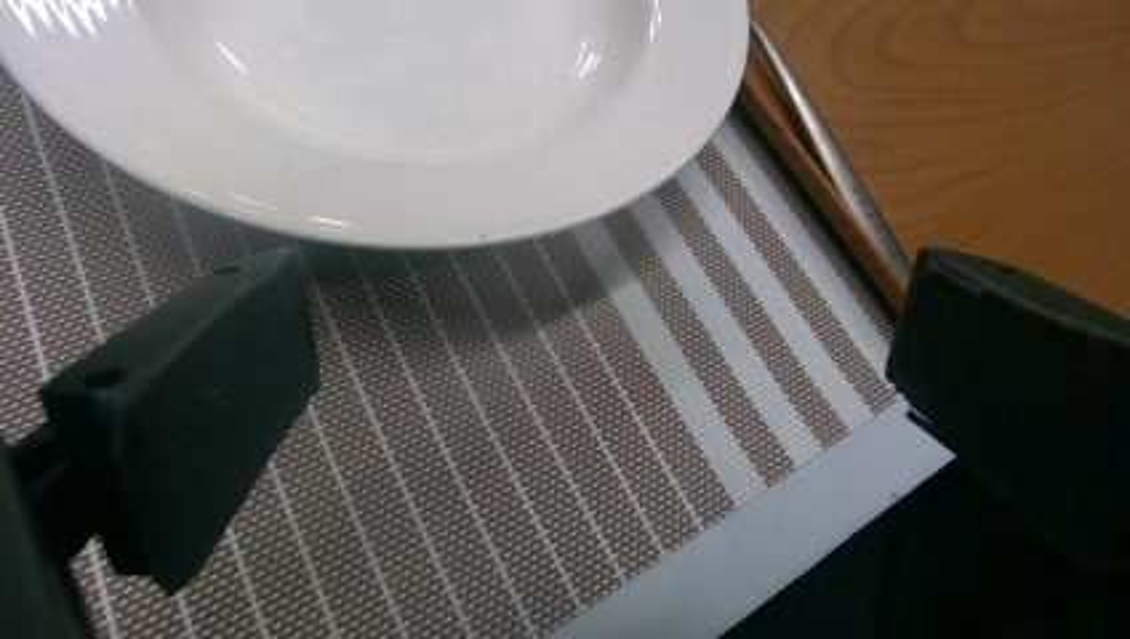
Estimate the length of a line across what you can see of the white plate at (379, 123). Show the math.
True size ≈ 15.9 cm
Edges: (62, 123), (715, 123)
Apparent size = 715 - 62 = 653 px
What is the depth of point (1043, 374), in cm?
6.7
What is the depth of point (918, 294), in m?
0.081
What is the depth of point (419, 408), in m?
0.151
